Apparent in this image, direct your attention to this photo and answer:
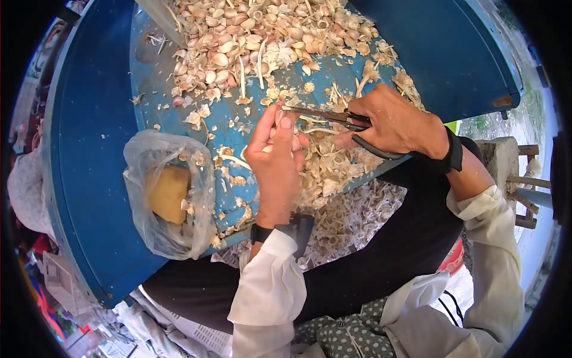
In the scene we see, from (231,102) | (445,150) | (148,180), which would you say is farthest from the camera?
(231,102)

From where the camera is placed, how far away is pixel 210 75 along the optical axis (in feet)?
0.90

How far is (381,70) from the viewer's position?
0.29 metres

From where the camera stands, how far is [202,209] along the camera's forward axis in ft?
0.95

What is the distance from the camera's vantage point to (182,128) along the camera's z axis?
313 mm

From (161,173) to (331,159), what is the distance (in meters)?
0.30

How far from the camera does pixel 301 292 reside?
0.24m

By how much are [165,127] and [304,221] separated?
0.34 metres

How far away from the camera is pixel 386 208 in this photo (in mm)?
579

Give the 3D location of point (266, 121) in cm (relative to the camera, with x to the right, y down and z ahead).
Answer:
(-2.5, -7.3, 22.6)

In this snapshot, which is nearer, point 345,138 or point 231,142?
point 345,138

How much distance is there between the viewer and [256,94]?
308mm

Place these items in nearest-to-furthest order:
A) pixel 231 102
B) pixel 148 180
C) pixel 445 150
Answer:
pixel 445 150 → pixel 148 180 → pixel 231 102

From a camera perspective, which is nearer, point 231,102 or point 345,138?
point 345,138

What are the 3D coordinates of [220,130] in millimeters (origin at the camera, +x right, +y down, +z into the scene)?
(-120, -88, 312)

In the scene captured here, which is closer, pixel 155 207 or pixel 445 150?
pixel 445 150

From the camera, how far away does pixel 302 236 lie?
28.1 centimetres

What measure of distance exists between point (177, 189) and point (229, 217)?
0.361ft

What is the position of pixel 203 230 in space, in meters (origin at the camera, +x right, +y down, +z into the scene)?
(-0.141, 0.087, 0.280)

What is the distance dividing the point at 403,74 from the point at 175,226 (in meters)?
0.56

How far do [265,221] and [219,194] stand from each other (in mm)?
128

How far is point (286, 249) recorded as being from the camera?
23.4cm

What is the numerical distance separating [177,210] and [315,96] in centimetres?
32.2
